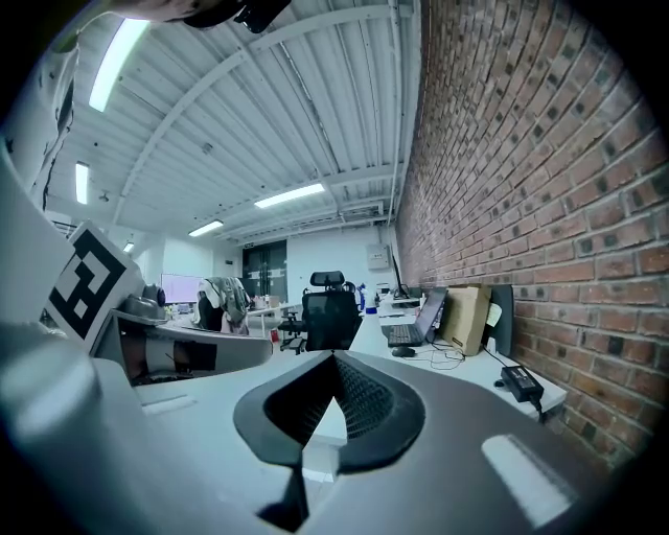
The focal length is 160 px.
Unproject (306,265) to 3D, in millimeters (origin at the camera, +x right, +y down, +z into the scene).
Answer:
(-694, -53, 3725)

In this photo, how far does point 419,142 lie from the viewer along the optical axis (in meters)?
1.118

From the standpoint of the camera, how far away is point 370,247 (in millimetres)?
3436

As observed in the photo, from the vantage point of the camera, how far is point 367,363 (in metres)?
0.087

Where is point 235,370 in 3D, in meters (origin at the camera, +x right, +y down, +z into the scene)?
(-0.082, 0.084, 0.103)

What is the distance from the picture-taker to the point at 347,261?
354.8 centimetres

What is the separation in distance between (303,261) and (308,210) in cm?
123.9

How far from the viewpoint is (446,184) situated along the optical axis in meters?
0.870

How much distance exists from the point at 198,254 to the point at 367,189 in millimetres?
4256

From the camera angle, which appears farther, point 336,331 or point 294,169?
point 294,169

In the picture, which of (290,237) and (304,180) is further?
(290,237)

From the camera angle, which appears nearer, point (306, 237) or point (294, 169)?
point (294, 169)

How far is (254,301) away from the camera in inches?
105.70

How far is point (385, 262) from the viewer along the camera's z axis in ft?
10.899

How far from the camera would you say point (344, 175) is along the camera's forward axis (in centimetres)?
222.8

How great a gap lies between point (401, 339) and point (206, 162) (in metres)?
2.891

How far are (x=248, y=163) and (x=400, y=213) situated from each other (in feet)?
8.258
